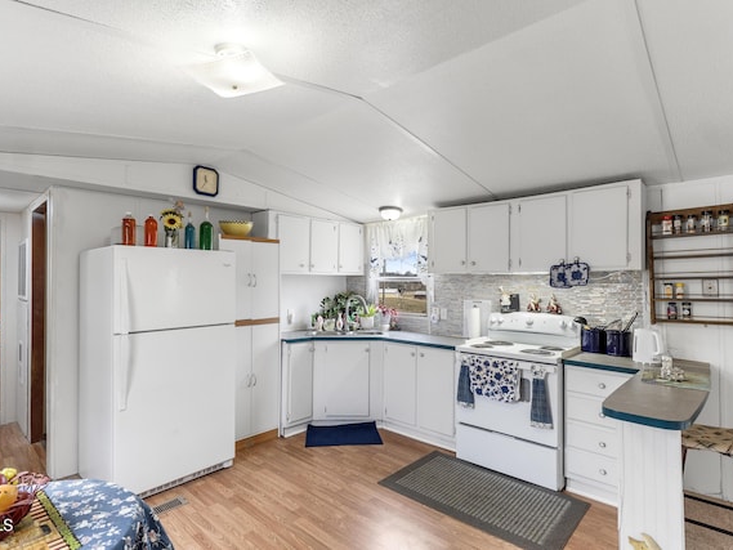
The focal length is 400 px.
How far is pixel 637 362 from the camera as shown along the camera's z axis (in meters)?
2.78

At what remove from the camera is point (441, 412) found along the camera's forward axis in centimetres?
363

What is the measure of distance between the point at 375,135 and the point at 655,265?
2251 millimetres

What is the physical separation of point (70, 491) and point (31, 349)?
295 centimetres

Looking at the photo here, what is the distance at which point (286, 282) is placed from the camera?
4298 mm

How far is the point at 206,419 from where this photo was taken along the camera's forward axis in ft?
10.1

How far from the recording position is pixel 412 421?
12.6ft

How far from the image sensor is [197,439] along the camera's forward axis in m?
3.03

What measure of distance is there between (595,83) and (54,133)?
2970mm

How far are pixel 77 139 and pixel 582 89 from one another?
2929 millimetres

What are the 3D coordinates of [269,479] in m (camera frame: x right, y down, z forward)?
(-0.74, 1.56, 3.05)

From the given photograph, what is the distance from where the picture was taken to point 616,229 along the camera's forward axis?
2.93 m

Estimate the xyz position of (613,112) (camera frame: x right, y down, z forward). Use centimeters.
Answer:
(130, -85, 214)

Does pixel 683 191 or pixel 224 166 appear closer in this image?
pixel 683 191

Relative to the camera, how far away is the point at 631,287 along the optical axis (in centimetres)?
313

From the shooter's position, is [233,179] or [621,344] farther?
[233,179]

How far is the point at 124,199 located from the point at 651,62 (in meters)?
3.61

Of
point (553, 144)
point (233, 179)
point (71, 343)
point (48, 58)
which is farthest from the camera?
point (233, 179)

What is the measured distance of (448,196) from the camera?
12.2 feet

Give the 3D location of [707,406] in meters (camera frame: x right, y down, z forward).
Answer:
(2.31, 0.89, 2.78)

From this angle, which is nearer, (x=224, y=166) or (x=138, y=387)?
(x=138, y=387)

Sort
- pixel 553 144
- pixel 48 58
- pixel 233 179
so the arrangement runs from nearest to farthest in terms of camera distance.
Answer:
pixel 48 58 → pixel 553 144 → pixel 233 179

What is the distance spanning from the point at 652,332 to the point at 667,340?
43cm
